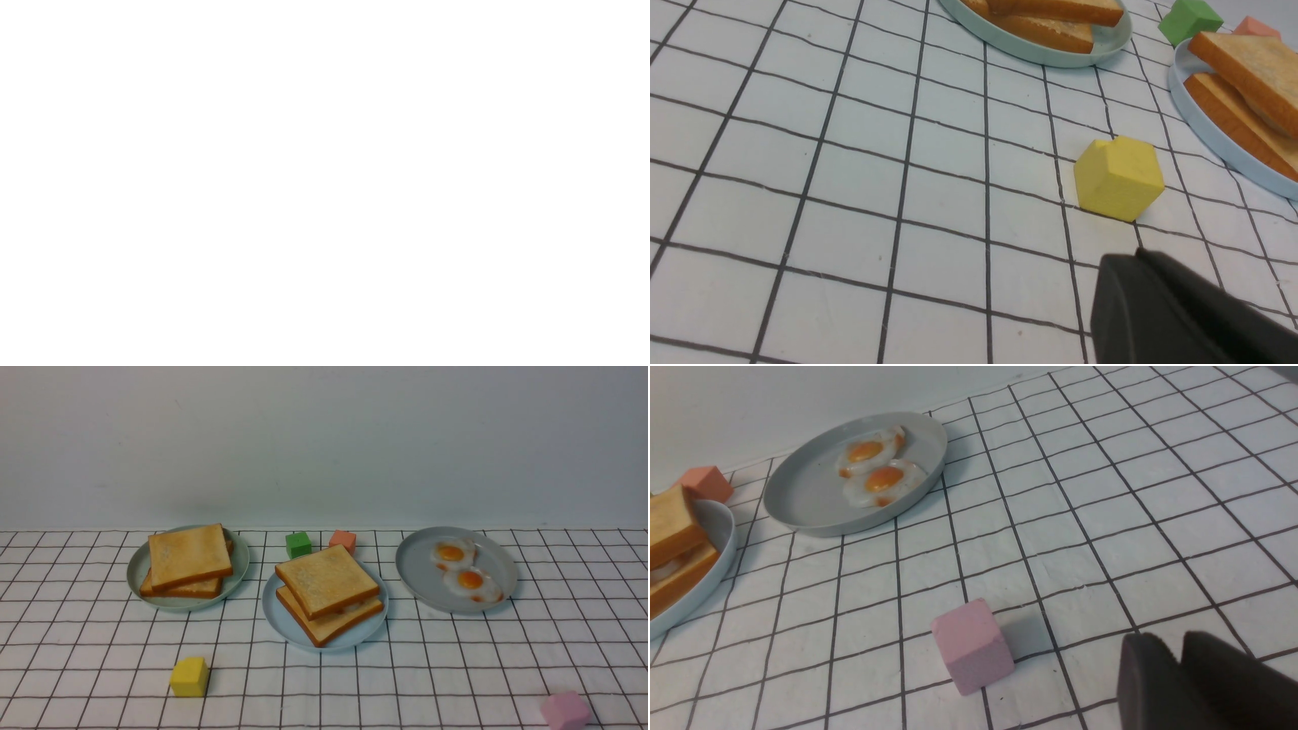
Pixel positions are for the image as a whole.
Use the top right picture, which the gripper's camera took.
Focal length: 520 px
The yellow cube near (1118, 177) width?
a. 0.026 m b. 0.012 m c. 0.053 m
c

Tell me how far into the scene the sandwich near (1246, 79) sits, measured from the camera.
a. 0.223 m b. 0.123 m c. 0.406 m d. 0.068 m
c

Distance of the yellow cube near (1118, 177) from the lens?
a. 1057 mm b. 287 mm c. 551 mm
b

